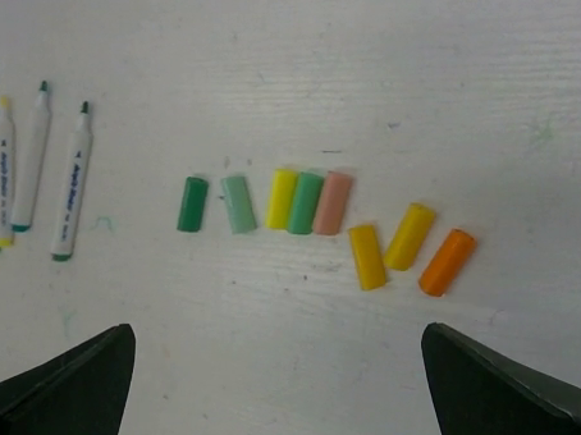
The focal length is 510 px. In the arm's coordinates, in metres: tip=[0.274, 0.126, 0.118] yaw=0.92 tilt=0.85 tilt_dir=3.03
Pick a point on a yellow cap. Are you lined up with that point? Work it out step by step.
Yellow cap: pixel (410, 234)
Spot straight below the gripper: (386, 252)
Error right in the picture ≈ 0.009 m
Error up in the picture ≈ 0.009 m
Picture right, in the arm's axes = (cos(yaw), sin(yaw)) = (cos(0.92), sin(0.92)) = (0.606, 0.796)
Picture up, in the arm's axes = (-sin(yaw), cos(yaw)) = (-0.796, 0.606)
Move = error right × picture right + error up × picture up = 0.009 × (0.606, 0.796) + 0.009 × (-0.796, 0.606) = (-0.002, 0.013) m
Goal = tip + move = (0.274, 0.126) + (-0.002, 0.013) = (0.272, 0.139) m
Distance to move = √((-0.002)² + 0.013²) = 0.013 m
Lined up (within 0.02 m)? 0.013 < 0.02, so yes
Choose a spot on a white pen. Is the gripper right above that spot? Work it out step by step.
White pen: pixel (81, 142)
Spot straight below the gripper: (386, 252)
Error right in the picture ≈ -0.205 m
Error up in the picture ≈ 0.053 m
Picture right, in the arm's axes = (cos(yaw), sin(yaw)) = (cos(0.92), sin(0.92)) = (0.606, 0.796)
Picture up, in the arm's axes = (-sin(yaw), cos(yaw)) = (-0.796, 0.606)
Move = error right × picture right + error up × picture up = -0.205 × (0.606, 0.796) + 0.053 × (-0.796, 0.606) = (-0.166, -0.131) m
Goal = tip + move = (0.274, 0.126) + (-0.166, -0.131) = (0.108, -0.005) m
Distance to move = √((-0.166)² + (-0.131)²) = 0.211 m
Lined up (within 0.02 m)? 0.211 ≥ 0.02, so no
